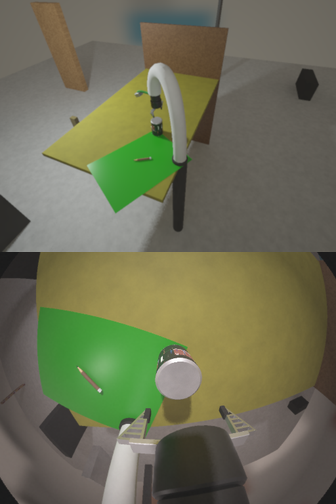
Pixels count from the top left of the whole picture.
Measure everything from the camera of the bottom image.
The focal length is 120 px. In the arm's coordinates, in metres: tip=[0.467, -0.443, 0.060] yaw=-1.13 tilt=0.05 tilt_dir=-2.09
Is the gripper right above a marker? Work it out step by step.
Marker: pixel (90, 380)
Where the gripper would land: (181, 387)
Gap right in the picture ≈ -0.235 m
Gap up in the picture ≈ -0.032 m (measured parallel to the ground, though from here the point appears above the landing spot)
Picture right, in the arm's axes = (cos(yaw), sin(yaw)) = (cos(-1.13), sin(-1.13)) = (0.427, -0.904)
Picture up, in the arm's axes = (-sin(yaw), cos(yaw)) = (0.904, 0.427)
Move = gap right · picture right + gap up · picture up = -0.235 · (0.427, -0.904) + (-0.032) · (0.904, 0.427) = (-0.129, 0.199) m
New position = tip + move = (0.467, -0.443) + (-0.129, 0.199) = (0.338, -0.244) m
Length of the move = √((-0.129)² + 0.199²) = 0.237 m
Lined up (within 0.02 m)? 0.237 ≥ 0.02, so no
